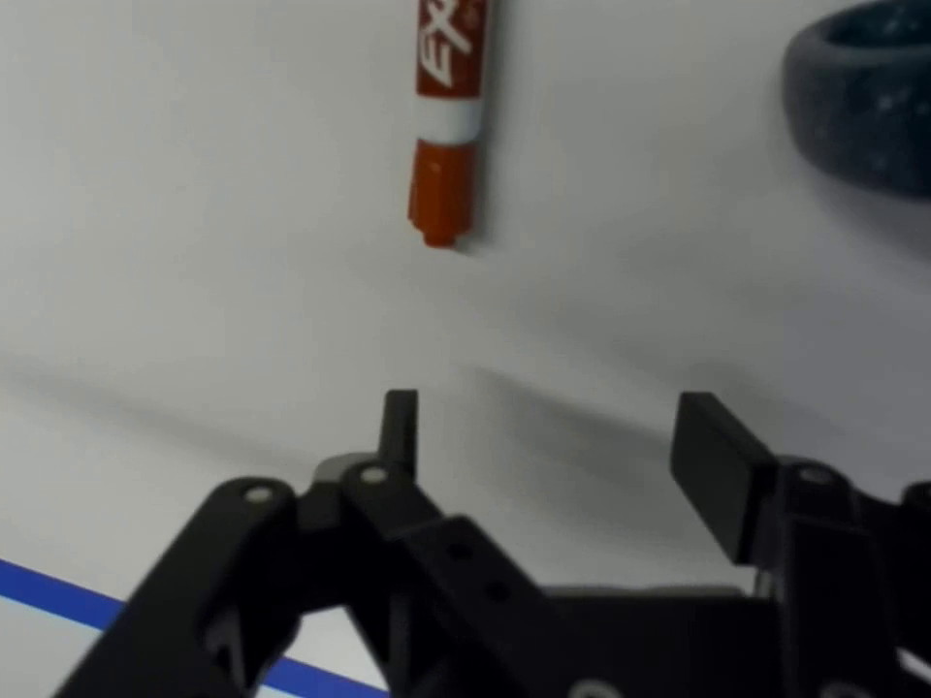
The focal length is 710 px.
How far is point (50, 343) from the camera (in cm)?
23.7
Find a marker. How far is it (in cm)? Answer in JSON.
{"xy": [452, 30], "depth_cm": 16.0}
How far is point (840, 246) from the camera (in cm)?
18.4
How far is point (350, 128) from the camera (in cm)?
18.8
